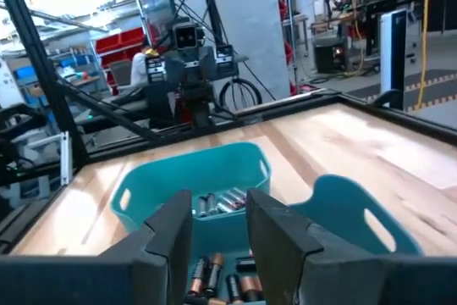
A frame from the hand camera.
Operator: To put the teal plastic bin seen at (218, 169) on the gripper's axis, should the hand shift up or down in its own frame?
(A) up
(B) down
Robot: B
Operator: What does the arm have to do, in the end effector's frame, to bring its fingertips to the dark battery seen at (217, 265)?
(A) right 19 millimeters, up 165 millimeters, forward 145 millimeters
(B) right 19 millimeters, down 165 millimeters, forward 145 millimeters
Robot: B
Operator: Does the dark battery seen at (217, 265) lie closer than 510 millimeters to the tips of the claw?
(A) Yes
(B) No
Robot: A
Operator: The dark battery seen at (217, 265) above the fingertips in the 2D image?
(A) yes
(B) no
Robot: B
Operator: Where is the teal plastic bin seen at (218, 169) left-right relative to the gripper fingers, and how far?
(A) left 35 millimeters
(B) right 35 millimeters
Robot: B
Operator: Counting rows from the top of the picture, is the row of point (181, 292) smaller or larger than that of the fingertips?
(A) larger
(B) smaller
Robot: A
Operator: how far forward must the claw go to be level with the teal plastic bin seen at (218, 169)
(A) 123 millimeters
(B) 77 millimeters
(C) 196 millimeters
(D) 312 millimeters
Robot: D
